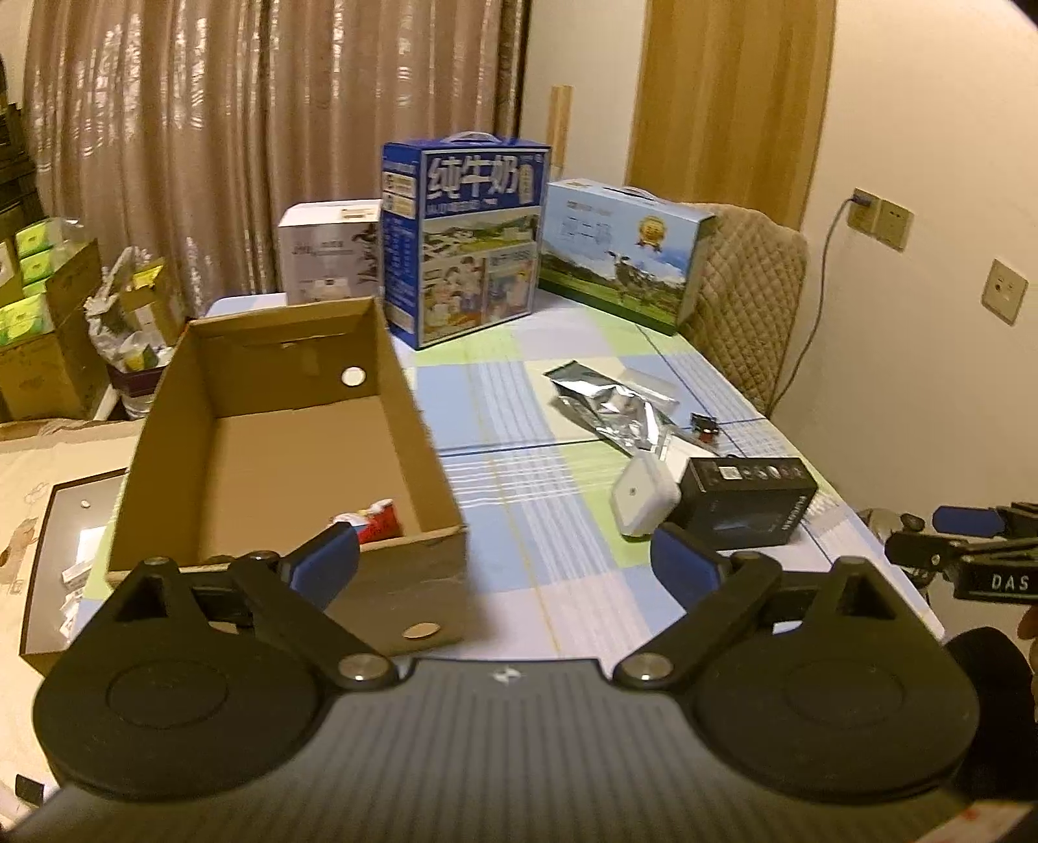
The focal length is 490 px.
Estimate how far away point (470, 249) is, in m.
0.64
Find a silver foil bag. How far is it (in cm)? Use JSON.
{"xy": [610, 403], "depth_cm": 53.9}
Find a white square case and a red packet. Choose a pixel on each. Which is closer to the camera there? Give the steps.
White square case: at (642, 497), depth ~ 40.8 cm
Red packet: at (376, 519), depth ~ 36.3 cm
Compare the depths: 36.3 < 40.8
Answer: red packet
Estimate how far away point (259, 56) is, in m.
1.06
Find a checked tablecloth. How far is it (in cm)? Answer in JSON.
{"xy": [538, 513], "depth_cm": 44.4}
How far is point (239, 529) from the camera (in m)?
0.38
